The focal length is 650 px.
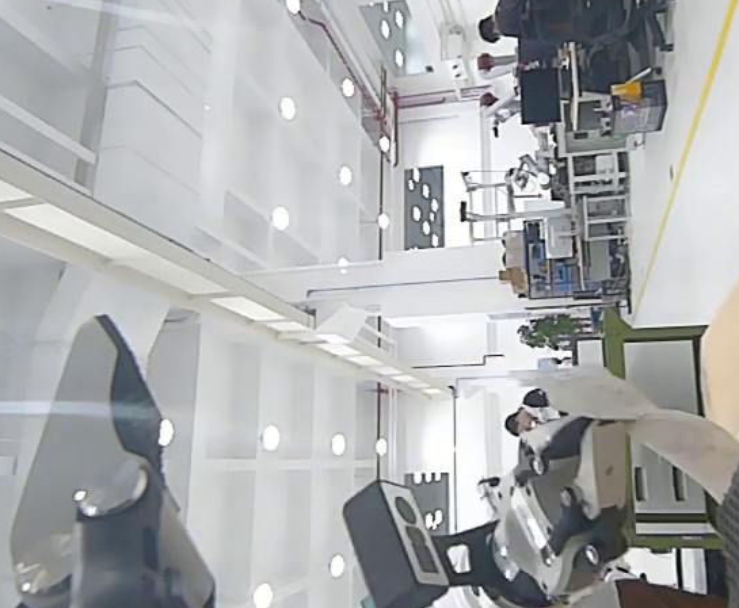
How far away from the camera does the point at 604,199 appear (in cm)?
595.1

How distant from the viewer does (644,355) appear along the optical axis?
6.972 feet

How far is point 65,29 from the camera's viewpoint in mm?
4510

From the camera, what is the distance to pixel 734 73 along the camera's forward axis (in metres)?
2.95

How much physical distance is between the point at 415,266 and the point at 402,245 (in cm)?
44.9

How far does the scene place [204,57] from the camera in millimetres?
5224

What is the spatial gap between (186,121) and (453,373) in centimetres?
347.0

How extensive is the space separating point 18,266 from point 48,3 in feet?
5.68

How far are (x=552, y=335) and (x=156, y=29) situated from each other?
413.1 centimetres

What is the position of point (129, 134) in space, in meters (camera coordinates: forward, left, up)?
(4.801, 1.719, 1.198)

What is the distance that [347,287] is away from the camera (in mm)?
6626

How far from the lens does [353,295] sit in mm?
6648

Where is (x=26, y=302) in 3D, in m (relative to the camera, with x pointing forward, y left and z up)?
(4.612, 2.296, 0.008)

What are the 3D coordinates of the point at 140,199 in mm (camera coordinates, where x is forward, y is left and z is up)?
(4872, 1662, 746)

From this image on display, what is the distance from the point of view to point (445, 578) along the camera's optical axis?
35.2cm

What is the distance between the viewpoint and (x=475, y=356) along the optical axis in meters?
6.59
